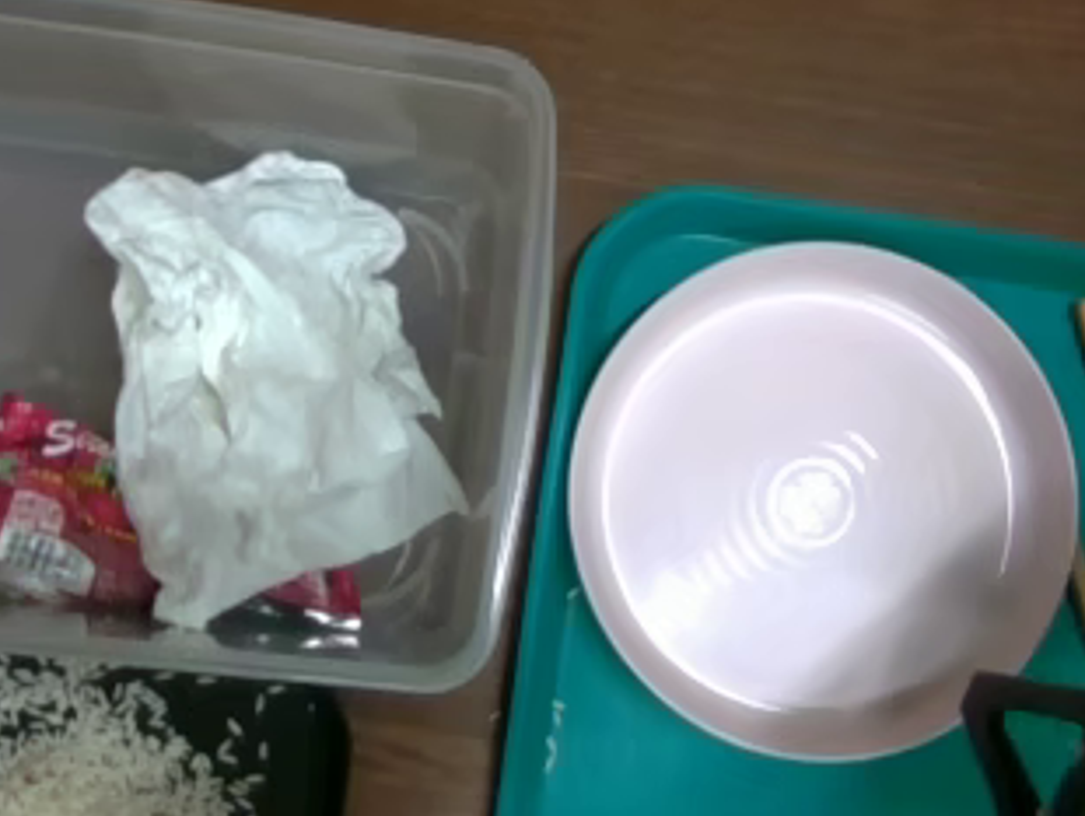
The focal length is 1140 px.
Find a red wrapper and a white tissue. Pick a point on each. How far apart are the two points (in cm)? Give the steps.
Red wrapper: at (50, 544), depth ≈ 37.6 cm
White tissue: at (285, 474), depth ≈ 37.5 cm
Difference across the image ≈ 8.2 cm
Depth difference = 37.6 - 37.5 = 0.1 cm
Total distance = sqrt(difference across the image^2 + depth difference^2) = sqrt(8.2^2 + 0.1^2) = 8.2 cm
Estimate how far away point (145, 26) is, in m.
0.331
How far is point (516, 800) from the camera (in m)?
0.411
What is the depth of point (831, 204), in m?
0.437
